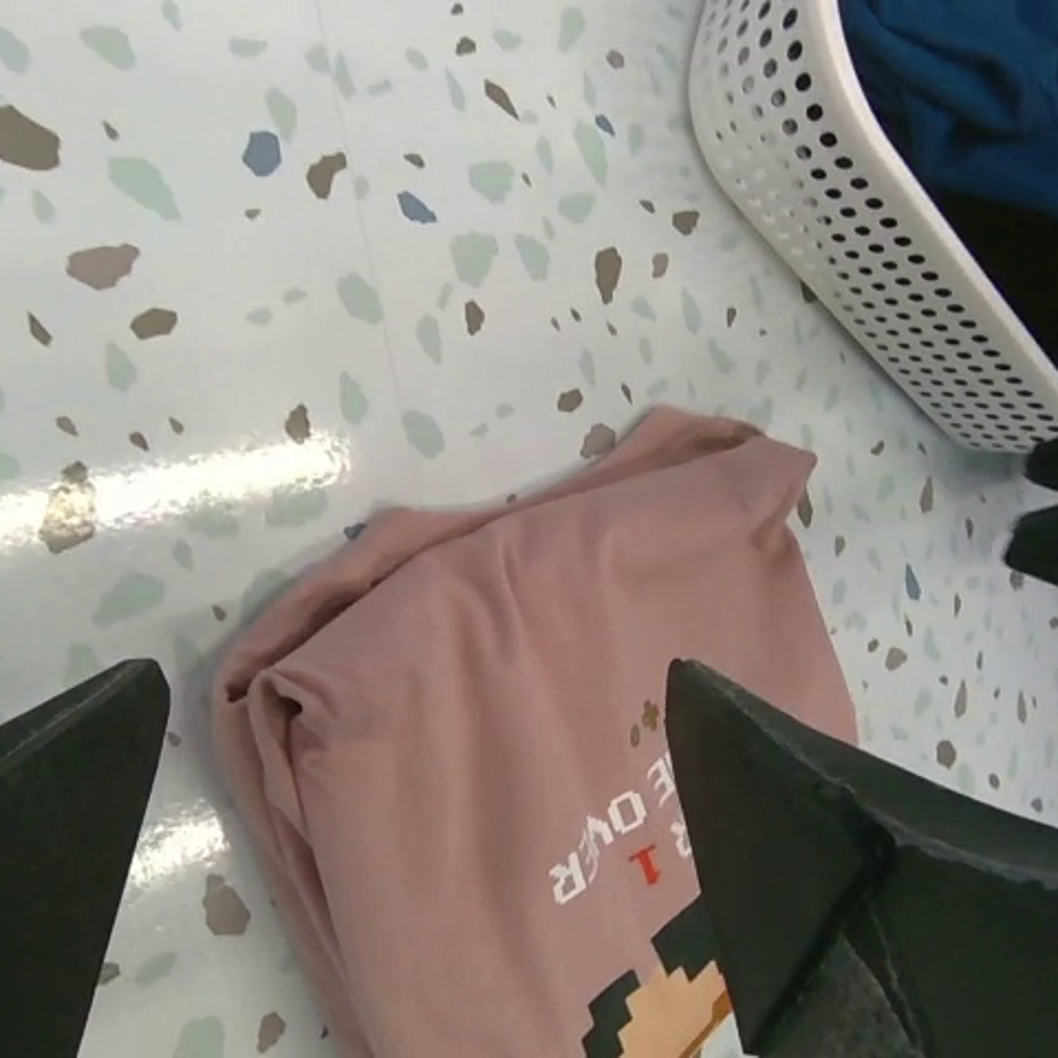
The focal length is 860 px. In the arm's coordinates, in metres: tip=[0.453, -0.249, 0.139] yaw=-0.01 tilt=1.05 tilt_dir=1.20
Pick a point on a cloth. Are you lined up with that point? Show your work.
Cloth: at (437, 715)
Spot straight below the gripper: (221, 659)
Gap right in the image ≈ 0.056 m
Gap up in the image ≈ -0.016 m
Image right, in the arm's axes = (cos(yaw), sin(yaw)) = (cos(-0.01), sin(-0.01)) = (1.000, -0.010)
Image up, in the arm's axes = (-sin(yaw), cos(yaw)) = (0.010, 1.000)
Move = gap right · image right + gap up · image up = 0.056 · (1.000, -0.010) + (-0.016) · (0.010, 1.000) = (0.056, -0.017) m
Target = tip + move = (0.453, -0.249) + (0.056, -0.017) = (0.509, -0.266) m
Distance to move = √(0.056² + (-0.017)²) = 0.059 m
Lined up (within 0.02 m)? 0.059 ≥ 0.02, so no
